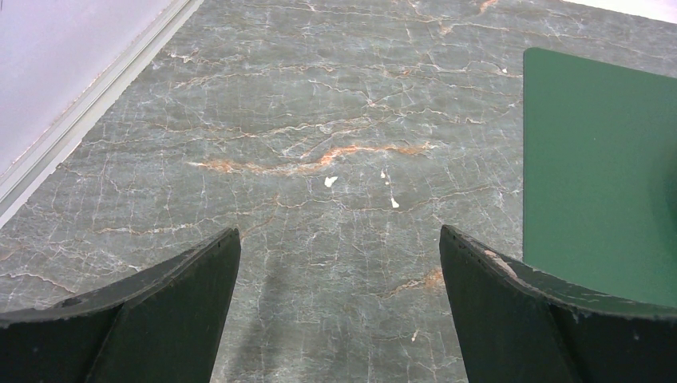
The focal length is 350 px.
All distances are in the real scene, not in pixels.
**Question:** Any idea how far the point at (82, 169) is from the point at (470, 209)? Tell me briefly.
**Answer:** 27.0 cm

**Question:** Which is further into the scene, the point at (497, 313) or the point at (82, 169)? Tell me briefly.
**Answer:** It would be the point at (82, 169).

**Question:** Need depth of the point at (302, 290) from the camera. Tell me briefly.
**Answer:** The camera is 20.3 cm from the point at (302, 290).

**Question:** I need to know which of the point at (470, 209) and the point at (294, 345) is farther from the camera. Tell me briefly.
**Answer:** Looks like the point at (470, 209).

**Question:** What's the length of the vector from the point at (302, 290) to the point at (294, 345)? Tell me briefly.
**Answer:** About 3.0 cm.

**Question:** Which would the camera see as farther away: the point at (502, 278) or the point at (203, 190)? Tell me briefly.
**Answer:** The point at (203, 190) is more distant.

